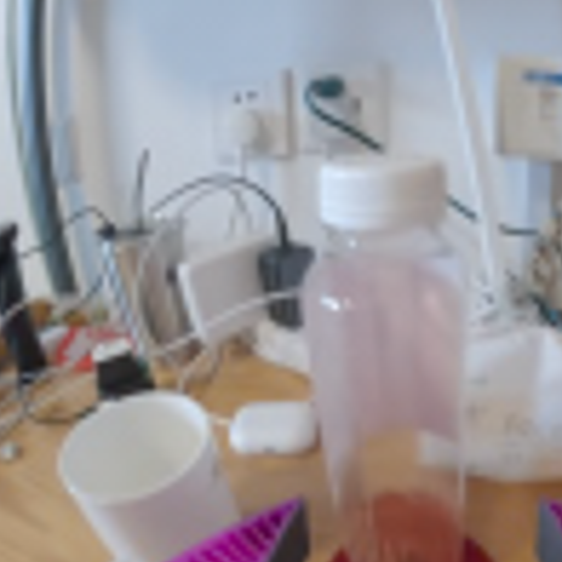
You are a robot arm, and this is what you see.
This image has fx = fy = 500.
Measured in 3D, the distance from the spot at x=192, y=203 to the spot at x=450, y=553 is 43 cm.
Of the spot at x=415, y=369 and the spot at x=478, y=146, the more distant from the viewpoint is the spot at x=478, y=146.
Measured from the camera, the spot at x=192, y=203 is 53 cm away.
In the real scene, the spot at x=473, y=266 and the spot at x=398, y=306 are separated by 33 cm, point to point.
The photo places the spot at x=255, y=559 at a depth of 11 cm.
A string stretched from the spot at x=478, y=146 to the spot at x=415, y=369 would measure 26 cm.
